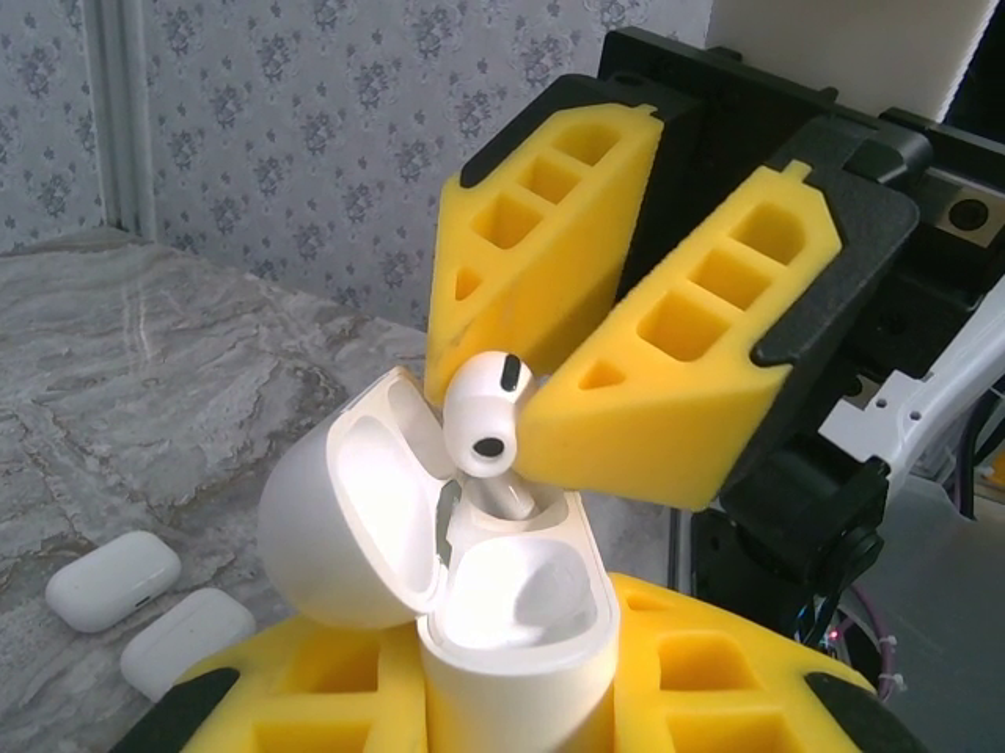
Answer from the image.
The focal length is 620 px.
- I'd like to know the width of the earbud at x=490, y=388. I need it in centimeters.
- Close to 1.1 cm.
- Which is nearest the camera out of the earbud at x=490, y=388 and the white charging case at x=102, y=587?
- I'd say the earbud.
